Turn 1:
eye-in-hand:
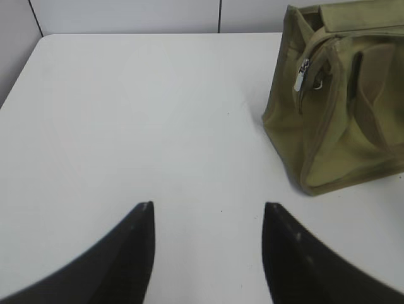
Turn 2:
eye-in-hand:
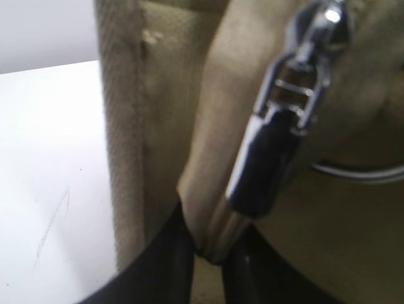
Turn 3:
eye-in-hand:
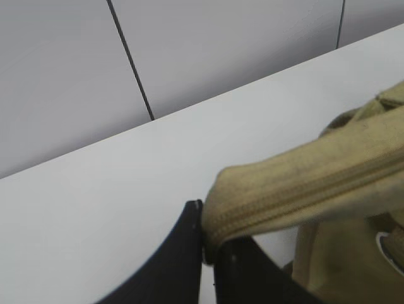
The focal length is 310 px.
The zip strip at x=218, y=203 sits 93 millimeters from the camera.
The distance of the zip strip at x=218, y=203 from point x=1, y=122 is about 432 millimeters.
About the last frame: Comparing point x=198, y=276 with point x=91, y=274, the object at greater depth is point x=91, y=274.
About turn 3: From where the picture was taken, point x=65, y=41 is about 398 millimeters away.
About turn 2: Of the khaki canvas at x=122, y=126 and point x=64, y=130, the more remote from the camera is point x=64, y=130.
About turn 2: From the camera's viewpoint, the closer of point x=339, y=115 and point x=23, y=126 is point x=339, y=115.
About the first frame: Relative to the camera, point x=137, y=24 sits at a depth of 695 millimeters.
